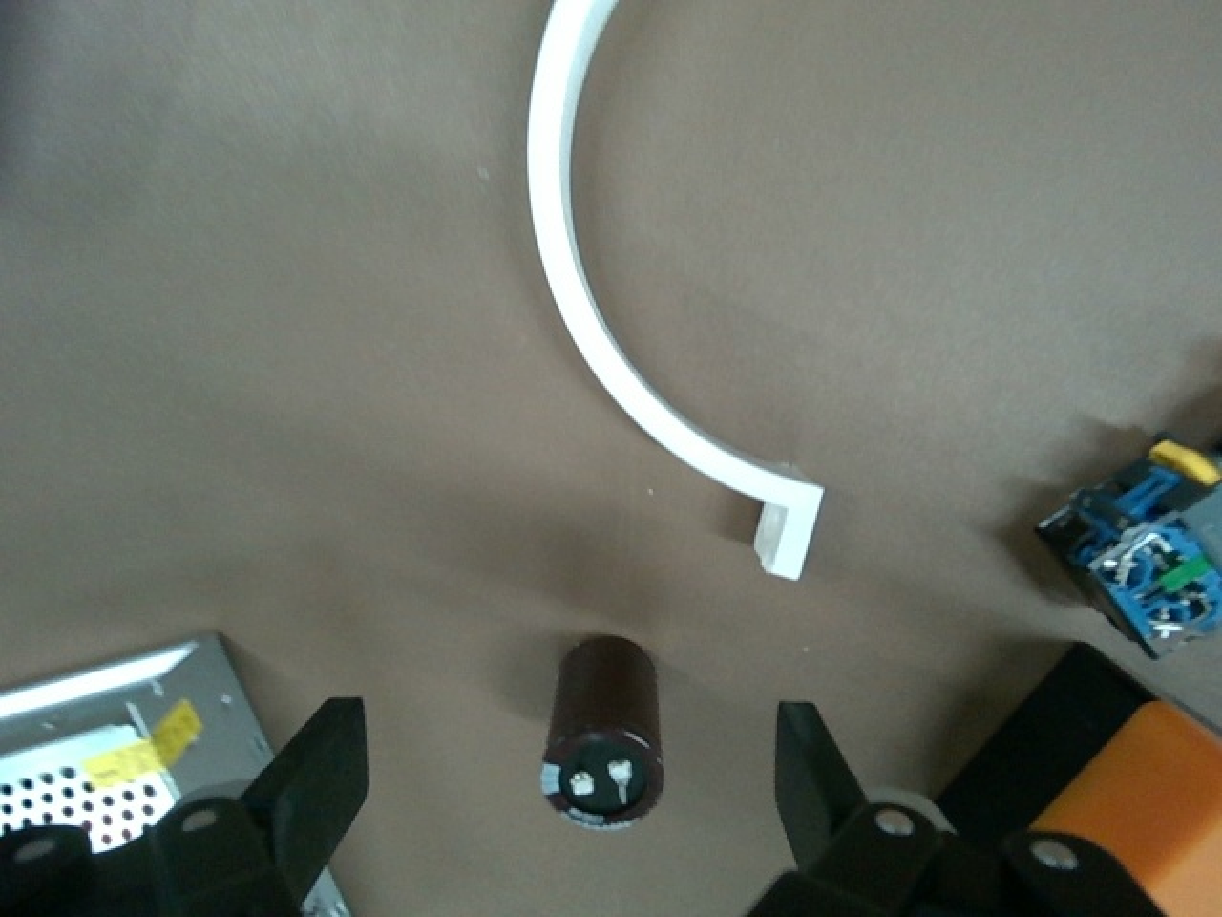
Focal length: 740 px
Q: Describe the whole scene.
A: Several objects lie spread out on a plain brownish surface, seen from above with two black gripper fingers at the bottom. A curved white strip is near the top, and a dark cylinder with two metal terminals stands between the fingers. A perforated metal piece with yellow tape is at the lower left, while a blue mechanical-looking part and an orange and black object are on the right.
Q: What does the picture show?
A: A gripper's two black fingers reach toward a dark brown cylinder on a brownish surface, with a curved white piece and other parts around it.
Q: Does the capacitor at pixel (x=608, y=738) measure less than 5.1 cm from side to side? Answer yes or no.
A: Yes
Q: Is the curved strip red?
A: No, it's white.
